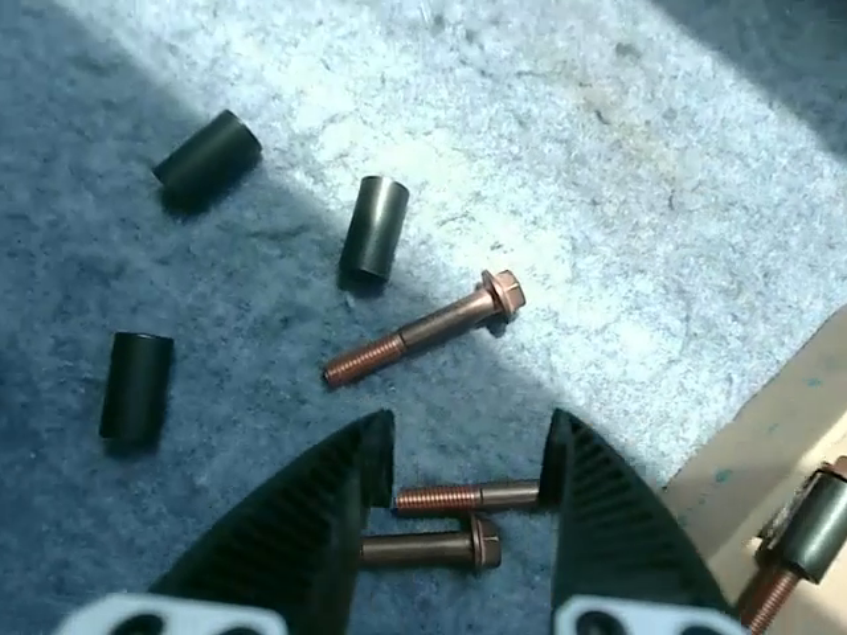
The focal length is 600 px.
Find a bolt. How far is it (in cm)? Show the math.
Position in the image: (498, 296)
Endpoints: (331, 360), (520, 287)
Span in pixels = √((520 - 331)² + (360 - 287)²) = 203 px
Real span ≈ 7.0 cm
Distance = focal length × real span / span in pixels = 600 × 7.0 / 203 = 20.7 cm
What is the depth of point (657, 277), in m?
0.23
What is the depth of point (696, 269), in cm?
23.1
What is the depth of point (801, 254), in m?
0.24
